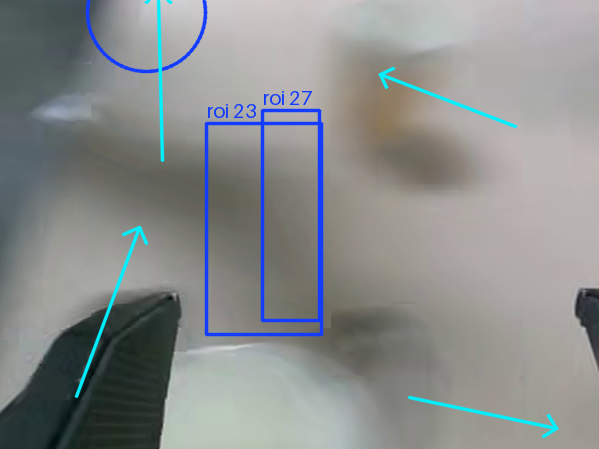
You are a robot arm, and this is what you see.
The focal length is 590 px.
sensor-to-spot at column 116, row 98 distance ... 0.428 m
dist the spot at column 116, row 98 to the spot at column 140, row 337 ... 0.377 m
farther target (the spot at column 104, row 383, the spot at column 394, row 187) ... The spot at column 394, row 187
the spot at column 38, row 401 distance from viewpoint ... 0.065 m
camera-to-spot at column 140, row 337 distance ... 0.083 m
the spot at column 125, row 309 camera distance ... 0.091 m
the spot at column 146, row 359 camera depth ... 0.085 m
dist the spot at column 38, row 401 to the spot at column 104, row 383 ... 0.007 m
